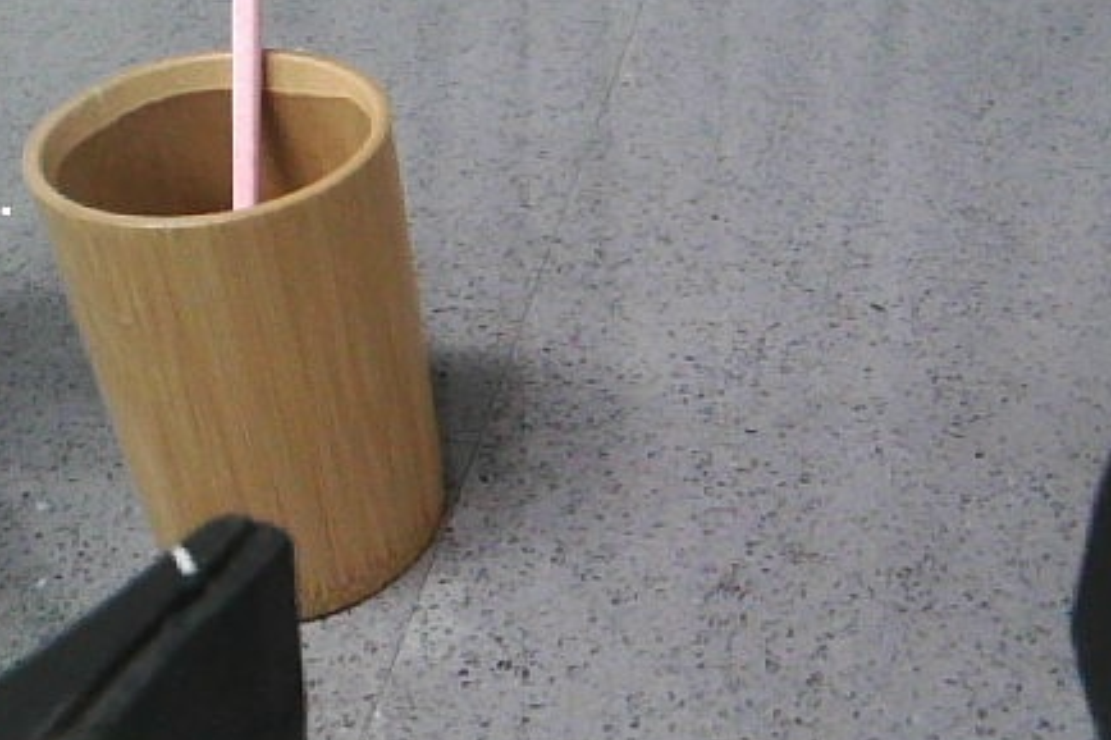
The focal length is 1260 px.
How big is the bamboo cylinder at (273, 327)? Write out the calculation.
Physical span ≈ 14.9 cm
Opposite edges: (179, 60), (367, 594)
Apparent span = sqrt((367 - 179)^2 + (594 - 60)^2) = 566 px
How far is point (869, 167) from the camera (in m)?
0.519
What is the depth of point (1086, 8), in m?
0.635
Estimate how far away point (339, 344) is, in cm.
29.7
